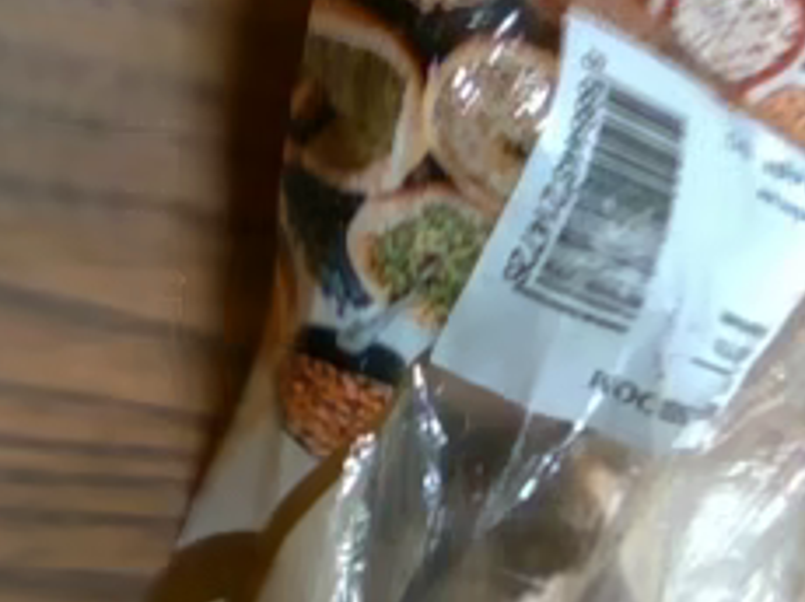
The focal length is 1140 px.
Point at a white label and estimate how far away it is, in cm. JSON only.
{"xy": [673, 225], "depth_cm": 12.4}
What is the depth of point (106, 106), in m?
0.128
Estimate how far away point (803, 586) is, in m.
0.156
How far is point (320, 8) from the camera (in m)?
0.118
